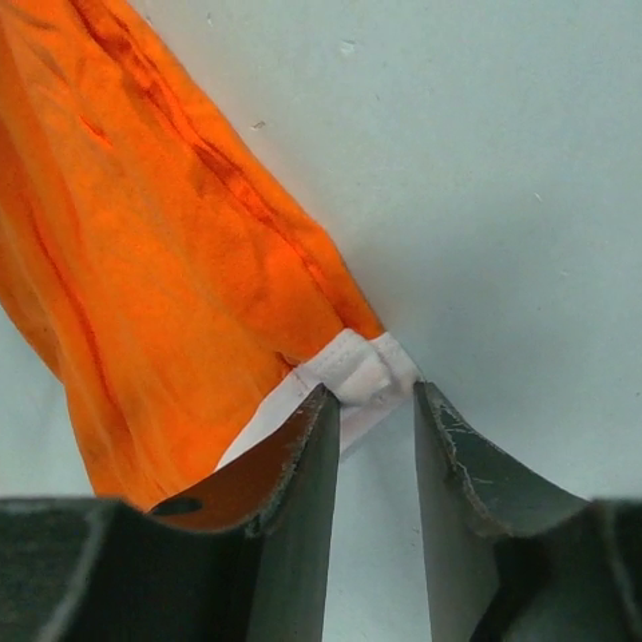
Are my fingertips within 0.03 m of the underwear seen at (163, 273)?
Options: Yes | No
No
